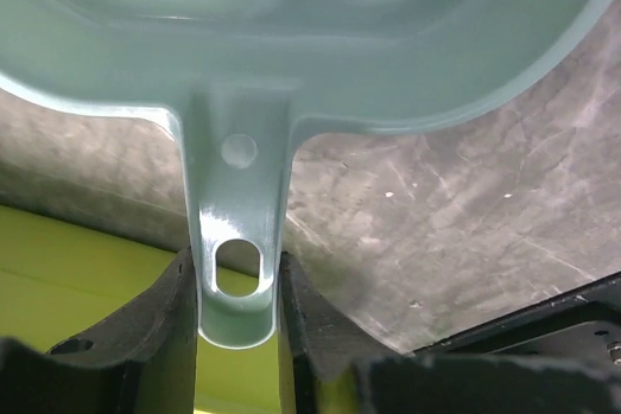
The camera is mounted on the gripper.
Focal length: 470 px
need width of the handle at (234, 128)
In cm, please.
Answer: Just about 2.4 centimetres.
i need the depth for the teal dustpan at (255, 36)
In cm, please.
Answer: That's 11.7 centimetres.
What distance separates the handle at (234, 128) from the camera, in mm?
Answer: The handle at (234, 128) sits about 107 millimetres away.
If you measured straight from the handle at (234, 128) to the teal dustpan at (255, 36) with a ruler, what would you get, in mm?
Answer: Roughly 27 millimetres in a straight line.
